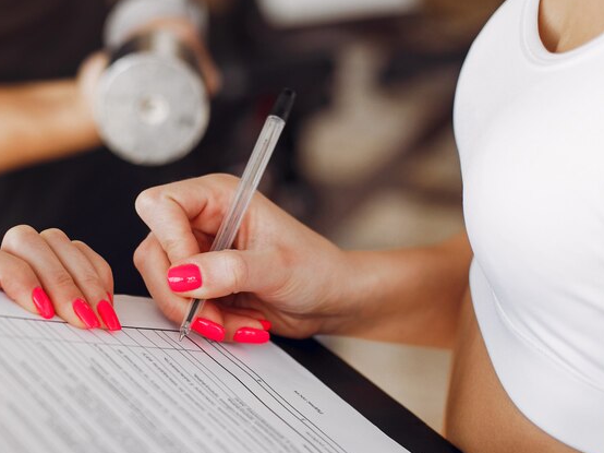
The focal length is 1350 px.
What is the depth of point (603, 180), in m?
0.514
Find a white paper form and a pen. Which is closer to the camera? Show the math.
White paper form: pixel (115, 443), depth: about 49.8 cm
Pen: pixel (245, 187), depth: about 60.6 cm
Comparison: 49.8 < 60.6
Closer to the camera: white paper form
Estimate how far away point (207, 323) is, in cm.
59.8
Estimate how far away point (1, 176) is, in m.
0.903
